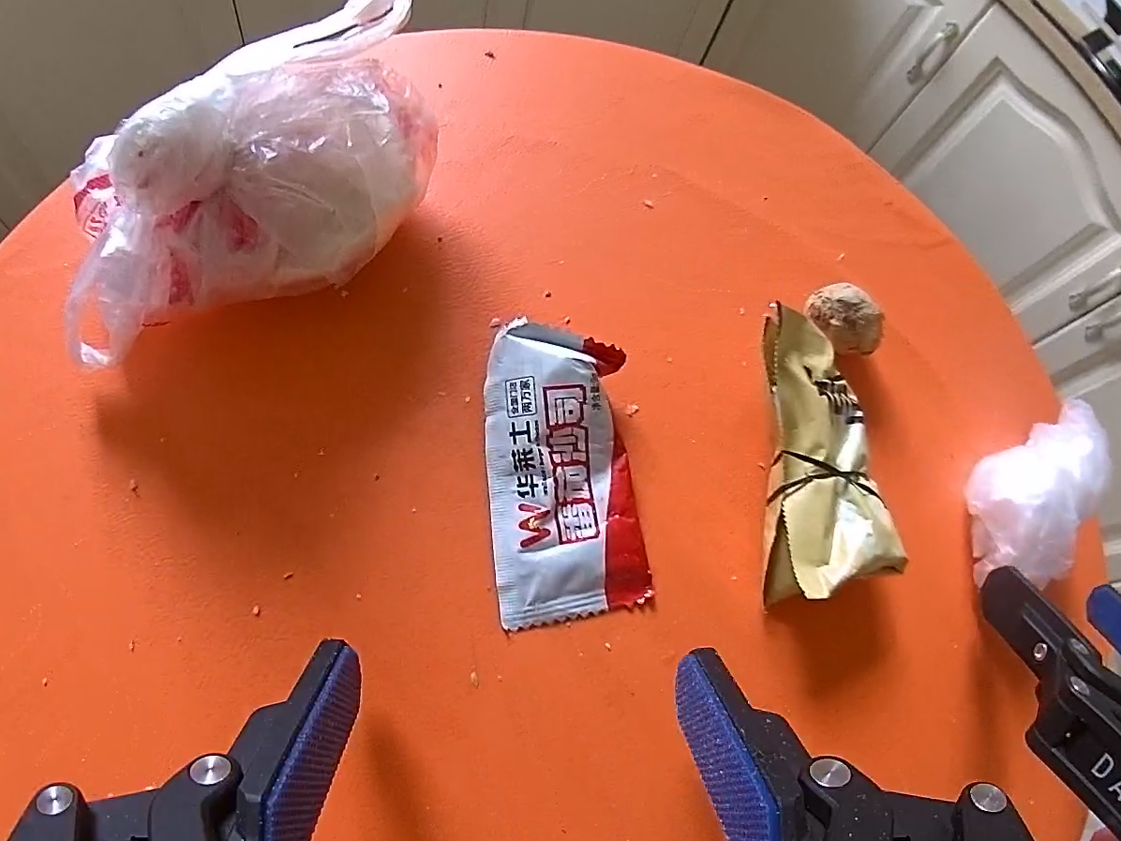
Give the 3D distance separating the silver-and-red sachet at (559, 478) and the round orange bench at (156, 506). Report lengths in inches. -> Approximately 4.5 in.
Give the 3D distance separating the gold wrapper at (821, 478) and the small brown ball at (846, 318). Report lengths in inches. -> Approximately 2.4 in.
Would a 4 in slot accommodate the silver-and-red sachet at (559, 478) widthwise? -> yes
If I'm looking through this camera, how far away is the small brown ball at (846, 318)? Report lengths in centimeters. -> 16.4 cm or so.
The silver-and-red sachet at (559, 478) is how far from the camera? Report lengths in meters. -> Approximately 0.159 m.
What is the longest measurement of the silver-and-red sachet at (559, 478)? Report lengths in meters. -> around 0.081 m
